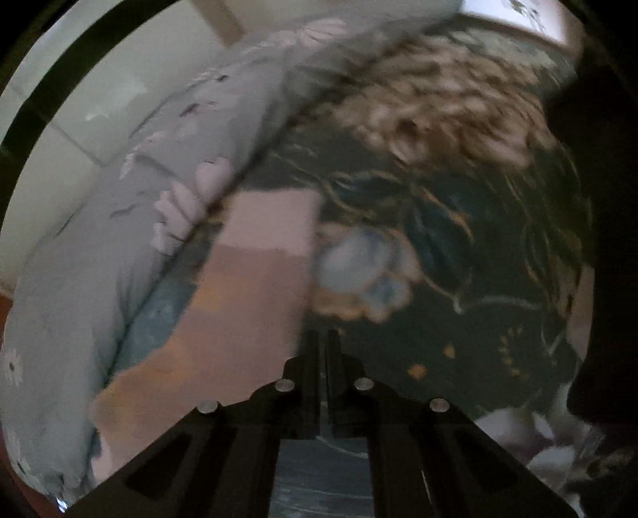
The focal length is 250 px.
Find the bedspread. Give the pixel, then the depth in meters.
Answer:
(459, 319), 0.109 meters

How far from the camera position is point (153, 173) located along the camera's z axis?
0.753 ft

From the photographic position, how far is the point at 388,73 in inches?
8.12

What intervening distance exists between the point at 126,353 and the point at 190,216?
178 millimetres

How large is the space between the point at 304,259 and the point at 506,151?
170 mm

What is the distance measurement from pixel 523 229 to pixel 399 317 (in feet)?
0.310

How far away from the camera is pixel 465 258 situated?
11.7 cm

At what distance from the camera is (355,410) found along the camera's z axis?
73 mm

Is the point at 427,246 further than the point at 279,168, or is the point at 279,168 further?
the point at 279,168

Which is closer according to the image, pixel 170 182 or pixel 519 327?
pixel 519 327

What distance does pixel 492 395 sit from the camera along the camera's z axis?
0.087m

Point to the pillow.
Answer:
[80, 255]

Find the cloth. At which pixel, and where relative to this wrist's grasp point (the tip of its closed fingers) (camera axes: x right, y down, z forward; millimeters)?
[255,271], offset (-43, -37, 31)

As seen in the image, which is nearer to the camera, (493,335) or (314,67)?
(493,335)

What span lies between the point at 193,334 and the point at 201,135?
199mm

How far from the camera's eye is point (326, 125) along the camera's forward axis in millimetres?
202

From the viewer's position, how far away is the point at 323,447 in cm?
11.1

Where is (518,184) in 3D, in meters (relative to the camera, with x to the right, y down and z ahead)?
(0.132, -0.058, 0.113)

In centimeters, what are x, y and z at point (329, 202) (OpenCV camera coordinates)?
(0.8, -4.9, 16.6)

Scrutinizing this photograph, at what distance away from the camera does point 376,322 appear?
12.7cm
